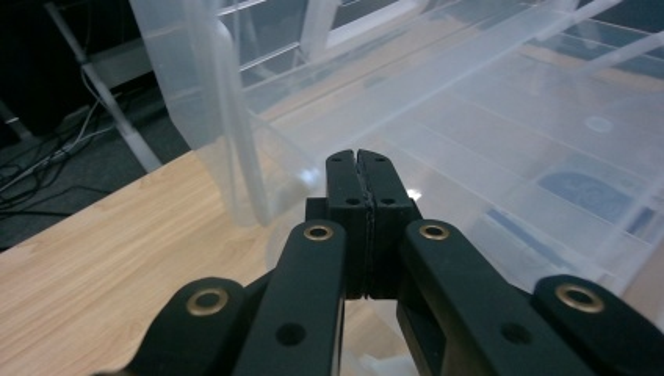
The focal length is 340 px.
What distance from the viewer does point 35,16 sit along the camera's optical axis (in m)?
1.32

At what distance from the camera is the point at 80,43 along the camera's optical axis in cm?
139.2

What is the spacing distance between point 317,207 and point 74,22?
175.1cm

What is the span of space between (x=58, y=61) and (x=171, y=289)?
166.4 cm

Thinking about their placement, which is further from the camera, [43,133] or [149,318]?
[43,133]

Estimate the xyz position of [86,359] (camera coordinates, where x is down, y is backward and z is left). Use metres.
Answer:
(0.137, -0.270, 0.197)

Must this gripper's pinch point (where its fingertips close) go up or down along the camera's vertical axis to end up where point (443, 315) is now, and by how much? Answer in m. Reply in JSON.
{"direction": "down", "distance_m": 0.021}

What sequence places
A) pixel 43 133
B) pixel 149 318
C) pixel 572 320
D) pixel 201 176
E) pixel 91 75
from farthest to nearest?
1. pixel 43 133
2. pixel 91 75
3. pixel 201 176
4. pixel 149 318
5. pixel 572 320

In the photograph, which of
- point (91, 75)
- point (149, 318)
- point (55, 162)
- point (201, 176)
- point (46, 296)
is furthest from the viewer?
point (55, 162)

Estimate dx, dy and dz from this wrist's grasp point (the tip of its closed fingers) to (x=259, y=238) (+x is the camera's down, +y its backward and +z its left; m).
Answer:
(0.048, -0.227, 0.083)

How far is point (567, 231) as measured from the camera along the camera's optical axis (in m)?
0.28

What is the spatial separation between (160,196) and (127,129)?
4.683 ft

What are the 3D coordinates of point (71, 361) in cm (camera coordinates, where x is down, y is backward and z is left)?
(13.8, -27.0, 20.9)

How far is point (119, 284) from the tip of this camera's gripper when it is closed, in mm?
304

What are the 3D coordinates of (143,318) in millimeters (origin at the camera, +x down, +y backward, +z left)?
(112, -290, 162)

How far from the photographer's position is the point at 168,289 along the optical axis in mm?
308

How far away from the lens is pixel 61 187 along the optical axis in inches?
54.17

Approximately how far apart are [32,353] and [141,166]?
1.30 metres

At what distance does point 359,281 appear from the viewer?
93 mm

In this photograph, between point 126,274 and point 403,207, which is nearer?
point 403,207

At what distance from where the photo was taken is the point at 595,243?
276mm

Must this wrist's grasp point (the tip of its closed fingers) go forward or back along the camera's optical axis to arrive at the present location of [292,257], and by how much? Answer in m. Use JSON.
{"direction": "back", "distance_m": 0.041}

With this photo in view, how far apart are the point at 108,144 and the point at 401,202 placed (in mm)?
1796

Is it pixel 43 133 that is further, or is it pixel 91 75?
pixel 43 133

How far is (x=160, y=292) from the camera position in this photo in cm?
30.7

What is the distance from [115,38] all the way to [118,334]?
62.55 inches

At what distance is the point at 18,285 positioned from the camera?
1.057ft
